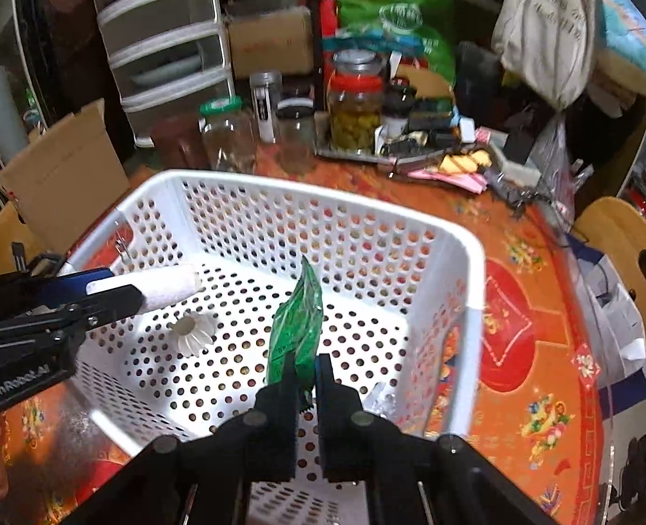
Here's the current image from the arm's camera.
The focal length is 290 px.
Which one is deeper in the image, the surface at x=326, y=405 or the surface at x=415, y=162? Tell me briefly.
It would be the surface at x=415, y=162.
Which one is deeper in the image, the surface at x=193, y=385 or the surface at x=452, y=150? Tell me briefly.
It would be the surface at x=452, y=150.
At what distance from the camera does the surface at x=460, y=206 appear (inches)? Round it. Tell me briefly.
16 inches or so.
